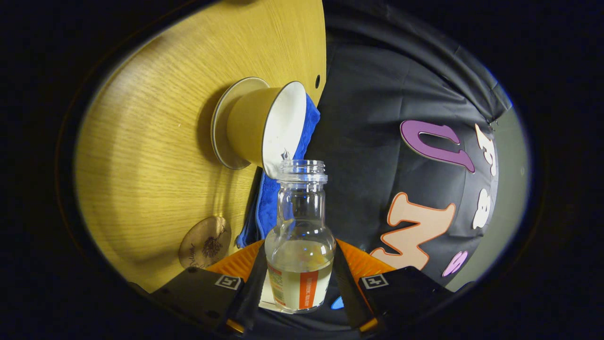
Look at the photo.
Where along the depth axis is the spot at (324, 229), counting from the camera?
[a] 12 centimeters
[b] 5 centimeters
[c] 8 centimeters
a
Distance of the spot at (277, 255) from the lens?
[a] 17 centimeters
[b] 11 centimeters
b
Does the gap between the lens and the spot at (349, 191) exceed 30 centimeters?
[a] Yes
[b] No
a
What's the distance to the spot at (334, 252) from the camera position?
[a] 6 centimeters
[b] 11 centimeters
b
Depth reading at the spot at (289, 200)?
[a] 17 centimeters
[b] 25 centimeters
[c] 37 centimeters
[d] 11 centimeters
d
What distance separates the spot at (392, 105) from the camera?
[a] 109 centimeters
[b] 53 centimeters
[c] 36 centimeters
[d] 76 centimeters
b
